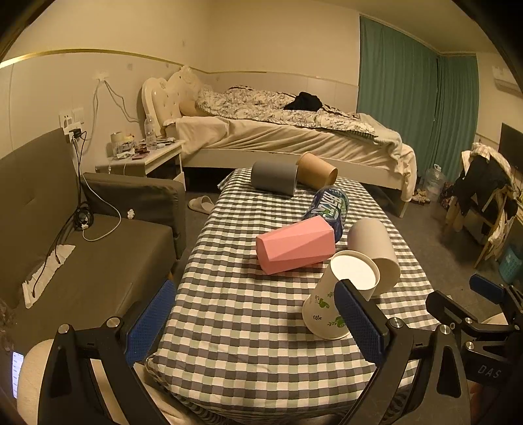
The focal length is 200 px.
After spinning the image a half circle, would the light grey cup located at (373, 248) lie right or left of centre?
left
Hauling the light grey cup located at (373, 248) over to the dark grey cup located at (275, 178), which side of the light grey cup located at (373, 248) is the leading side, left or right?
left
